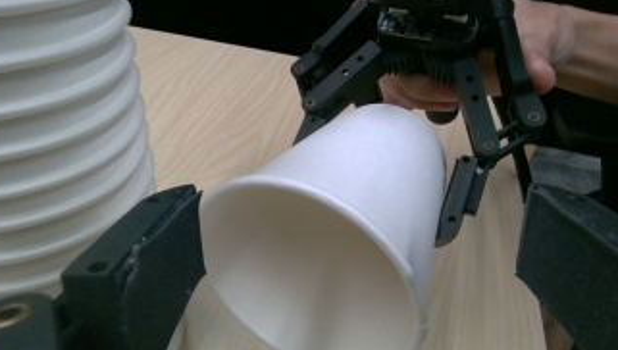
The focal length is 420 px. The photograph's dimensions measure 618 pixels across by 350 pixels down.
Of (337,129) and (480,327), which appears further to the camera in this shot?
(480,327)

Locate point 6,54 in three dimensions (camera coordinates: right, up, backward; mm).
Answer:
(-73, 29, -103)

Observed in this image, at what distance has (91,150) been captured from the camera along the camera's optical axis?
129 millimetres

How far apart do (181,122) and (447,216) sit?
305mm

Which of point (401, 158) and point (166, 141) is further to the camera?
point (166, 141)

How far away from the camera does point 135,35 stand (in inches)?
22.59

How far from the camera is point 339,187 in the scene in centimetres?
11.5

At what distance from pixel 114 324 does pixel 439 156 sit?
0.142 metres

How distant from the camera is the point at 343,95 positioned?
209 mm

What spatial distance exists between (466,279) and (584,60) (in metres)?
0.170

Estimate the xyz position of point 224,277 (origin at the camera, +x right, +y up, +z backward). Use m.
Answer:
(-0.031, -0.037, -0.152)

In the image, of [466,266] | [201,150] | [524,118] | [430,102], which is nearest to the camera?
[524,118]

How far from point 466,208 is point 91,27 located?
0.148 metres

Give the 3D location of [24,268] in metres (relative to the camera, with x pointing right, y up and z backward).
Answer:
(-0.090, -0.030, -0.133)

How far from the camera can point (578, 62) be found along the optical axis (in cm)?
28.0

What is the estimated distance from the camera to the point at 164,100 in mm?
437

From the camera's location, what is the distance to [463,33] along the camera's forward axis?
0.187 metres

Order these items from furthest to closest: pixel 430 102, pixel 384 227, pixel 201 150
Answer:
pixel 201 150 > pixel 430 102 > pixel 384 227

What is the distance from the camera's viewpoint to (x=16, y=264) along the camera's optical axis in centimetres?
13.2

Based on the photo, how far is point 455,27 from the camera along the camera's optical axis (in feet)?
0.620

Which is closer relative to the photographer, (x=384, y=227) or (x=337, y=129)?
(x=384, y=227)

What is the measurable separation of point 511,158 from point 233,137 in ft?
0.899

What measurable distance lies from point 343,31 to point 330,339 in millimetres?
146
